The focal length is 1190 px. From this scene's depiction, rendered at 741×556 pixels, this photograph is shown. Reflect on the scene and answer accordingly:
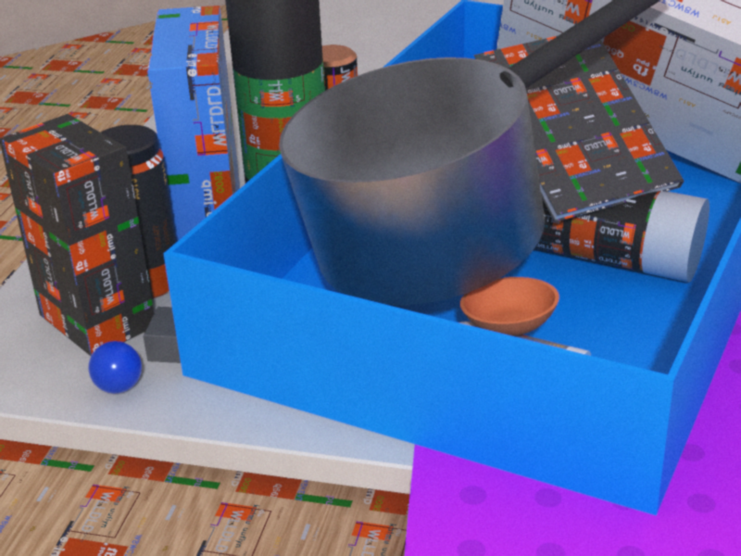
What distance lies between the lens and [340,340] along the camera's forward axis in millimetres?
891

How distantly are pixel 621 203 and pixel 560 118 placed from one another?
9.8 centimetres

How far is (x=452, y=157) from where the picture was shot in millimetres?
1066

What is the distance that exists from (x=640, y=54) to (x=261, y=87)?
1.198 ft

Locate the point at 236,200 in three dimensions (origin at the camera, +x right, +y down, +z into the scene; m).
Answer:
(-0.113, -0.065, 1.003)

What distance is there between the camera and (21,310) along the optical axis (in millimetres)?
1087

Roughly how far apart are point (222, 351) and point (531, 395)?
0.263 m

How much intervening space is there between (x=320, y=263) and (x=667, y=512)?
1.107 feet

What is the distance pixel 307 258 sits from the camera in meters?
1.137

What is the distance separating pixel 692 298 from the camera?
1.055 m

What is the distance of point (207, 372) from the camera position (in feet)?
3.209

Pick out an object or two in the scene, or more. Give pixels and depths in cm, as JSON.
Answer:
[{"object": "bowl", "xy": [510, 305], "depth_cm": 97.0}]

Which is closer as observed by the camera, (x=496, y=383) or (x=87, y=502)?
(x=496, y=383)

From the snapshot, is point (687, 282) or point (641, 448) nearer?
point (641, 448)

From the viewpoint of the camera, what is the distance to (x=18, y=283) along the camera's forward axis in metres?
1.127

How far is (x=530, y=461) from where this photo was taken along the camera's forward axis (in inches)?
34.10

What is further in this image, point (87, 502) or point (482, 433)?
point (87, 502)

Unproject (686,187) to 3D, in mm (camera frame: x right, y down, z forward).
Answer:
(325, -93, 1223)
